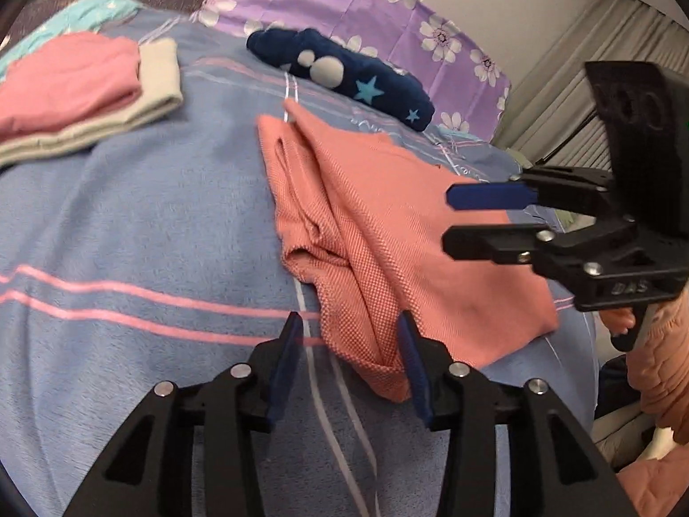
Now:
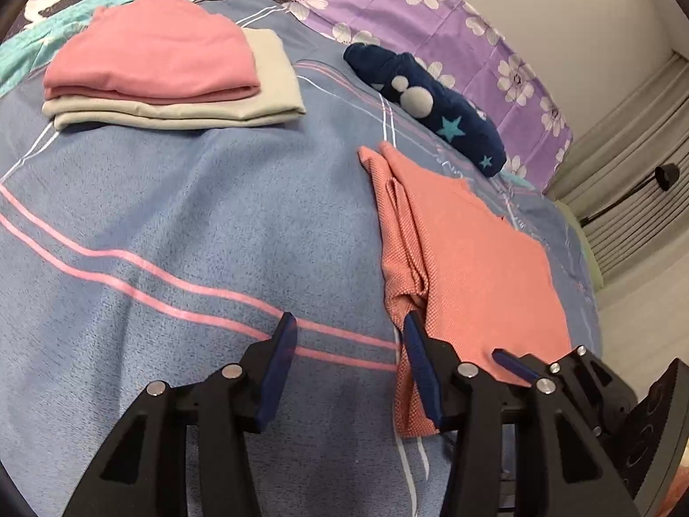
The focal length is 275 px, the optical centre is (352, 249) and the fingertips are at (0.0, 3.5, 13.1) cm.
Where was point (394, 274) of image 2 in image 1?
[287, 232]
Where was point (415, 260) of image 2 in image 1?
[313, 214]
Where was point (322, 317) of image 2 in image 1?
[198, 292]
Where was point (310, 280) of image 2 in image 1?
[184, 257]
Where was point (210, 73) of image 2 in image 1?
[98, 90]
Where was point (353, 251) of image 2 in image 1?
[235, 220]
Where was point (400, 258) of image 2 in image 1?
[290, 214]
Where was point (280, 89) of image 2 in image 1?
[160, 84]
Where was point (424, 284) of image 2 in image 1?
[320, 233]
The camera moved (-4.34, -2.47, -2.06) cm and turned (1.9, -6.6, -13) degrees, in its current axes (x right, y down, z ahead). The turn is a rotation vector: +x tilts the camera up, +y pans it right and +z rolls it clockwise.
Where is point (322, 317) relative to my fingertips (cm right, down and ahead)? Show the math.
Match in image 1: (198, 292)
Lens distortion: too large to triangulate
Depth by eye: about 13.4 cm
Right of the camera = (x - centre x) * depth / focal length = (322 - 352) * 13.4 / 275 = -1.5 cm
Down from the camera = (y - centre y) * depth / focal length = (317 - 249) * 13.4 / 275 = 3.3 cm
From the fingertips = (right, down, depth) - fingertips = (-1.5, 3.3, 13.4) - (0.0, 3.5, 13.1) = (-1.5, -0.2, 0.3) cm
Would closing now pinch that exact spot? yes
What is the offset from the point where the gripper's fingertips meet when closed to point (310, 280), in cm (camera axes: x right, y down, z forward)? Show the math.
Match in image 1: (184, 257)
Lens distortion: too large to triangulate
Depth by eye: about 14.1 cm
Right of the camera = (x - centre x) * depth / focal length = (310 - 352) * 14.1 / 275 = -2.2 cm
Down from the camera = (y - centre y) * depth / focal length = (280 - 249) * 14.1 / 275 = 1.6 cm
From the fingertips = (right, down, depth) - fingertips = (-2.2, 1.6, 14.1) - (0.0, 3.5, 13.1) = (-2.2, -1.9, 1.0) cm
Would closing now pinch that exact spot? no
